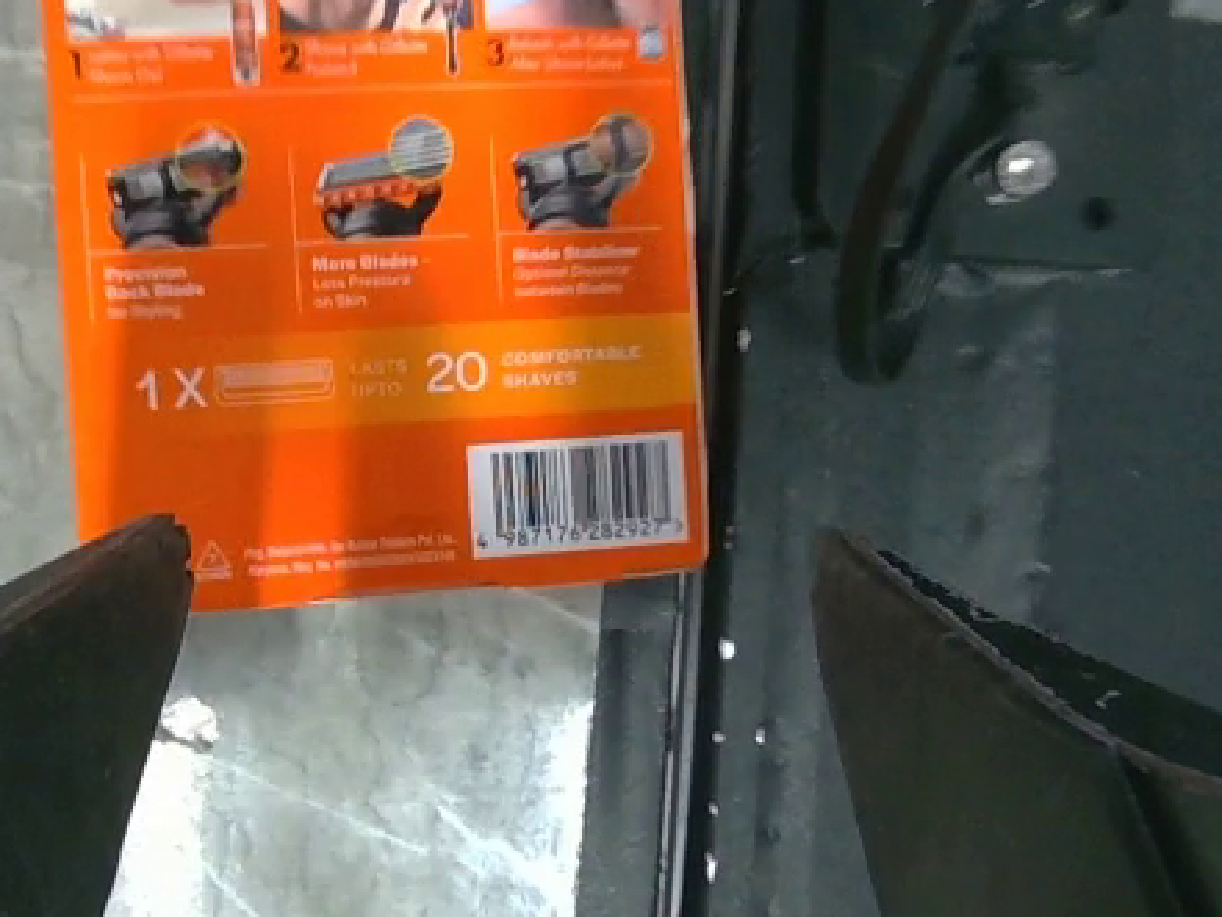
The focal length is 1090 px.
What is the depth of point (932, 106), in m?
0.19
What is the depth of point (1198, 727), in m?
0.08
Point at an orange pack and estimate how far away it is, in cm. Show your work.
Location: (369, 101)
Endpoints: (55, 180), (686, 145)
Apparent size = sqrt((686 - 55)**2 + (180 - 145)**2) = 632 px
True size ~ 9.9 cm
Depth = focal length * true size / apparent size = 1090 * 9.9 / 632 = 17.1 cm
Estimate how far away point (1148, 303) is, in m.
0.21
